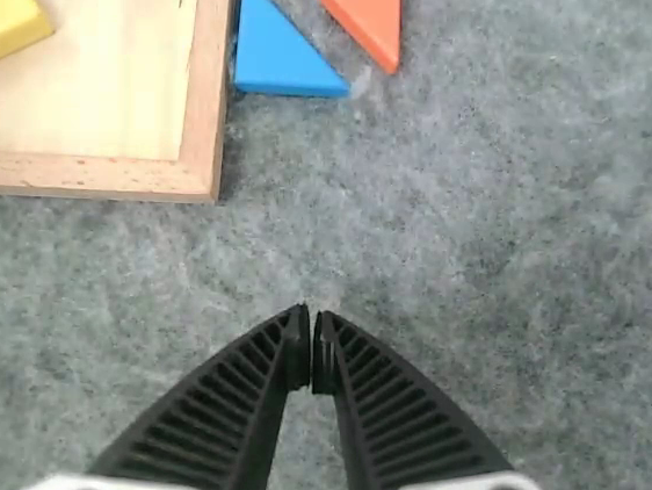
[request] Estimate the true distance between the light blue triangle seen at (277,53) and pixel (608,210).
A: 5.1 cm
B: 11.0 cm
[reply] B
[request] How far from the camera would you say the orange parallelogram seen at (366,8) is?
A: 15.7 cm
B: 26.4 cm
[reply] A
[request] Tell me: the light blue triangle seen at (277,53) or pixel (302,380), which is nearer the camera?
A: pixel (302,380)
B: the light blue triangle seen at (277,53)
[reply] A
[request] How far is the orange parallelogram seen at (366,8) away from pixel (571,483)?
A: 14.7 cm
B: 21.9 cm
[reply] A
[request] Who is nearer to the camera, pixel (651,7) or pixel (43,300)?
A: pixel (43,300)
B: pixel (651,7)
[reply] A
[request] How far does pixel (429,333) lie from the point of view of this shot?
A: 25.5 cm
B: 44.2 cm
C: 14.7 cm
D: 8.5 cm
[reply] C
